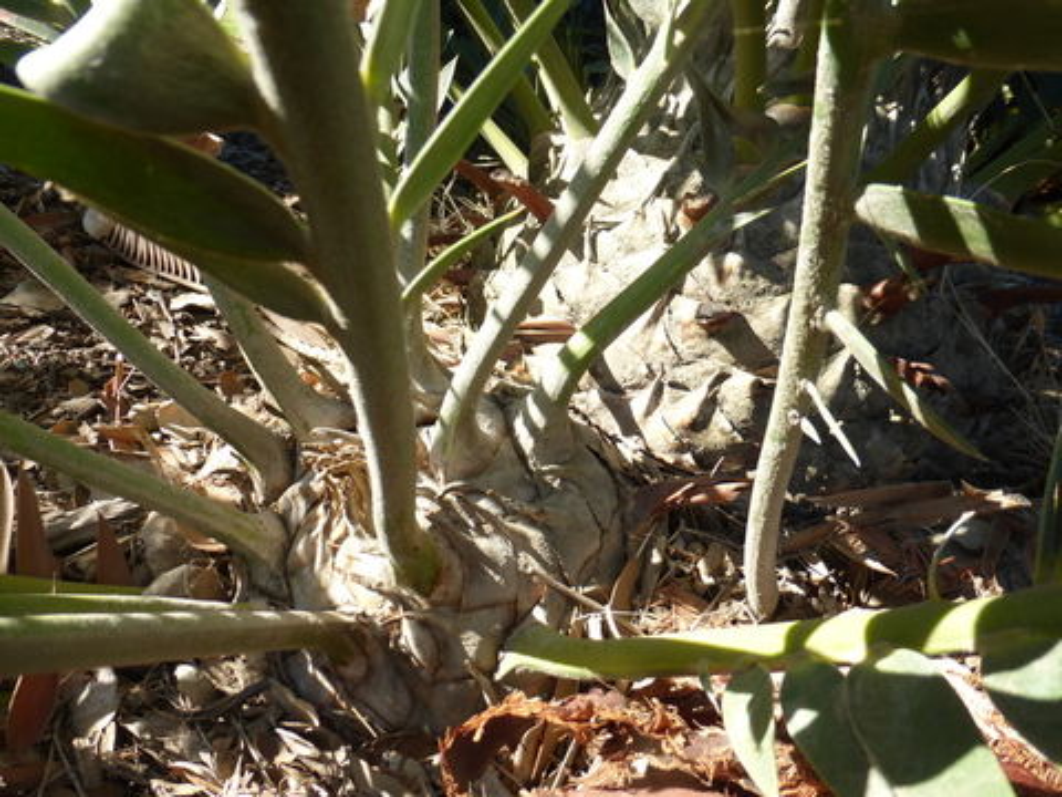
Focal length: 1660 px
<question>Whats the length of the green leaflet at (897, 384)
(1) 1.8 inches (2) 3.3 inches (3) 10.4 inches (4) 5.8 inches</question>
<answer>2</answer>
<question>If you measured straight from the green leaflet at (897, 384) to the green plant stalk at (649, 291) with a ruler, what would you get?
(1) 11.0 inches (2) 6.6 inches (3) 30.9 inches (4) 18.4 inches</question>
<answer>2</answer>
